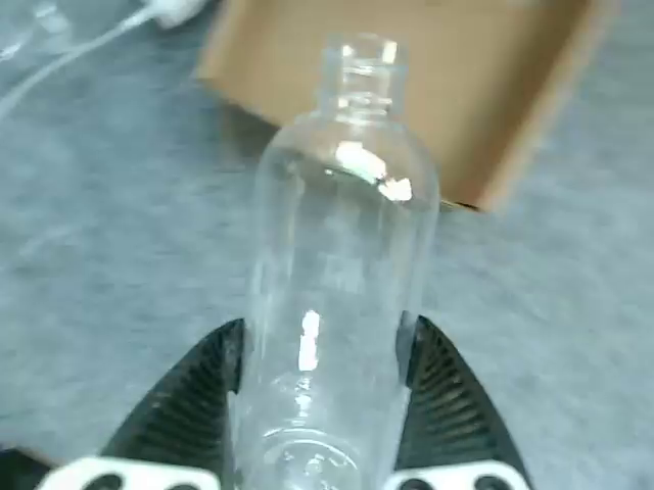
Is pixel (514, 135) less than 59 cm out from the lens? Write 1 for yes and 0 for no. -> 1
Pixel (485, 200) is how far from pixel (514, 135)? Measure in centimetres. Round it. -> Pixel (485, 200) lies at a distance from pixel (514, 135) of about 4 cm.
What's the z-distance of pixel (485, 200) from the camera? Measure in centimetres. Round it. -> Looking through the camera, pixel (485, 200) is about 23 cm away.
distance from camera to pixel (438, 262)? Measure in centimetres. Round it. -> In this image, the depth of pixel (438, 262) is roughly 26 cm.
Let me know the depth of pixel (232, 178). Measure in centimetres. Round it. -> Measured from the camera, pixel (232, 178) is 25 cm away.
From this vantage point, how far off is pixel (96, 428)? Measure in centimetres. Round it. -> The camera sees pixel (96, 428) at a depth of 27 cm.
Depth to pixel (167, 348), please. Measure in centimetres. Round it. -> The camera sees pixel (167, 348) at a depth of 26 cm.
